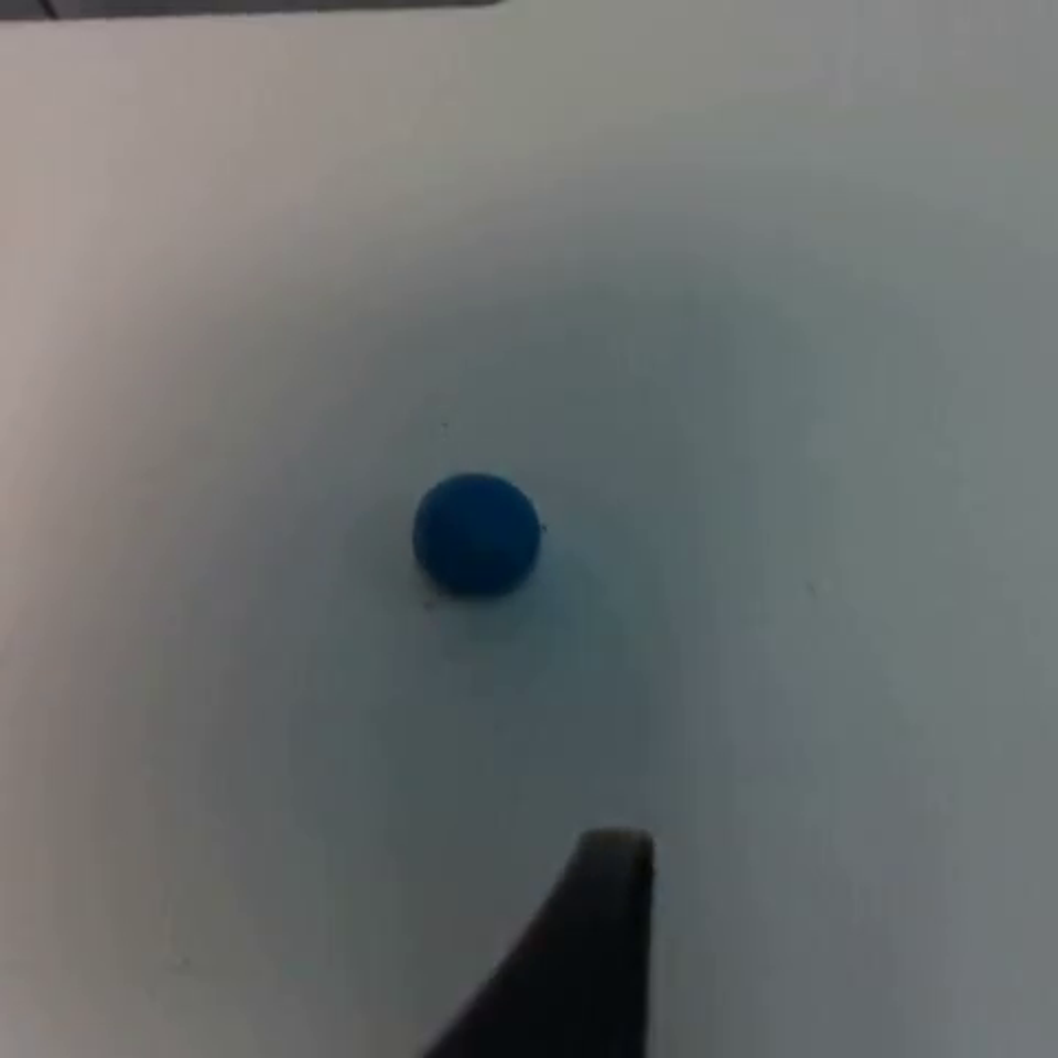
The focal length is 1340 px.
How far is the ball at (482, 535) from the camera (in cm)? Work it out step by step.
Actual size: about 4.3 cm
Edges: (413, 535), (541, 535)
Apparent size = 541 - 413 = 128 px
Depth = focal length * actual size / apparent size = 1340 * 4.3 / 128 = 45.0 cm
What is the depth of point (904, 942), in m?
0.421
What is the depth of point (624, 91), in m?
0.591
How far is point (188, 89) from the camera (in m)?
0.594
